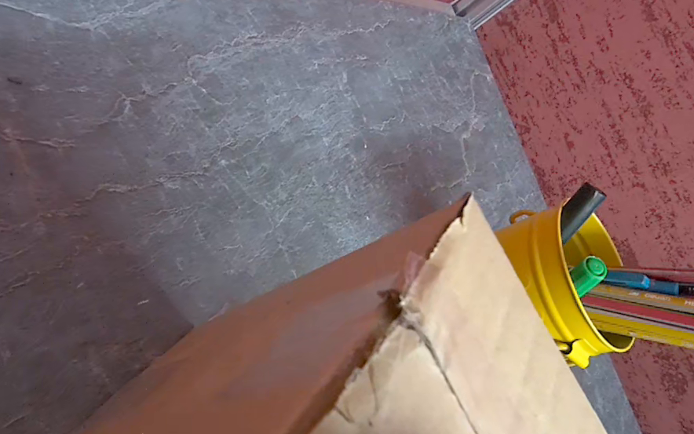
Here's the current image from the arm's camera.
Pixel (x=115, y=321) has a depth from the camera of 238 mm.
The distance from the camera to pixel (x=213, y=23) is 361 mm.
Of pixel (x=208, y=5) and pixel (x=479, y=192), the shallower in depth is pixel (x=208, y=5).
